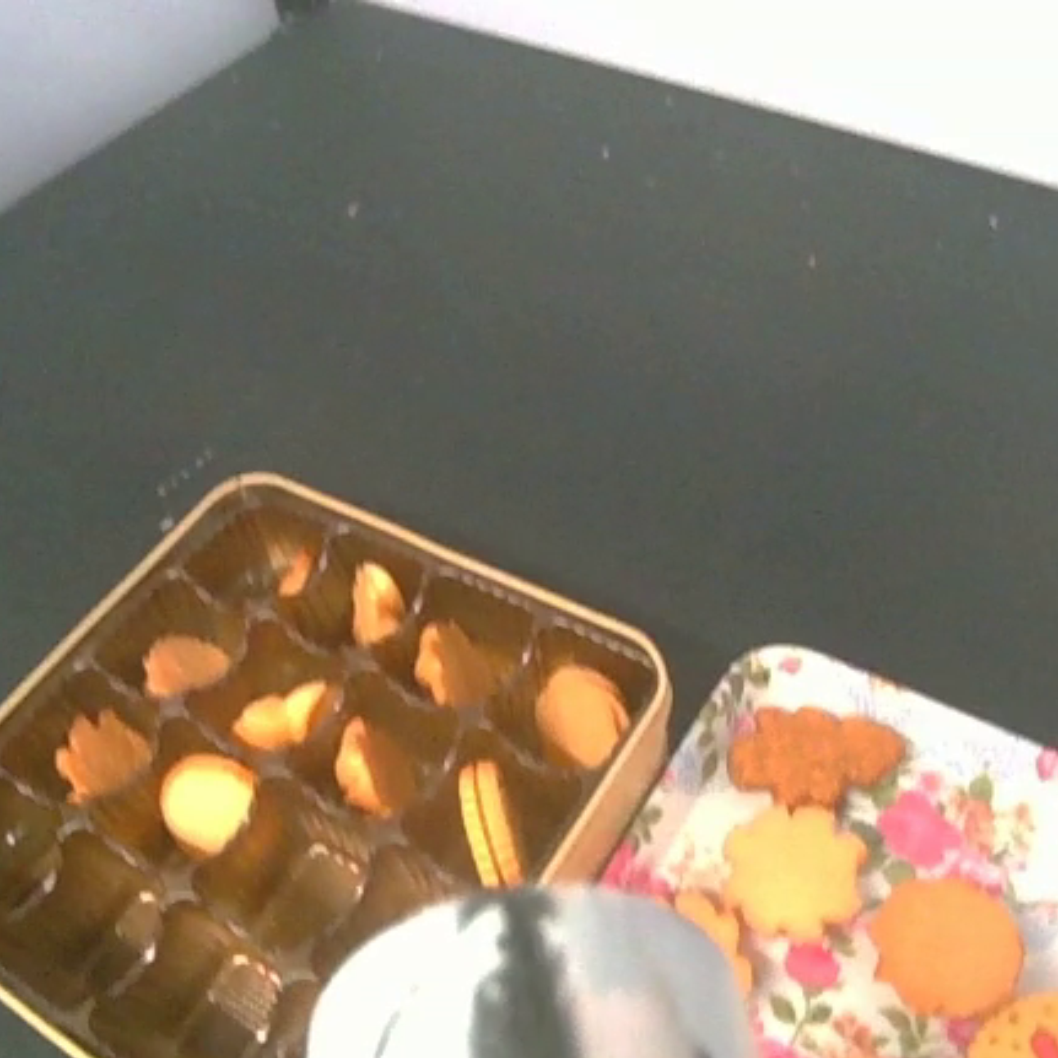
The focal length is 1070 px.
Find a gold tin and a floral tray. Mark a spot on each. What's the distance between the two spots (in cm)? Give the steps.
Gold tin: pixel (155, 951), depth ≈ 29.2 cm
Floral tray: pixel (1002, 816), depth ≈ 33.4 cm
Gap in the image plane ≈ 25.3 cm
Depth gap = 33.4 - 29.2 = 4.2 cm
Distance = sqrt(gap in the image plane^2 + depth gap^2) = sqrt(25.3^2 + 4.2^2) = 25.6 cm
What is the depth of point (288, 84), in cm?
67.2
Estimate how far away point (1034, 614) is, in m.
0.382
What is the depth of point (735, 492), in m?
0.430
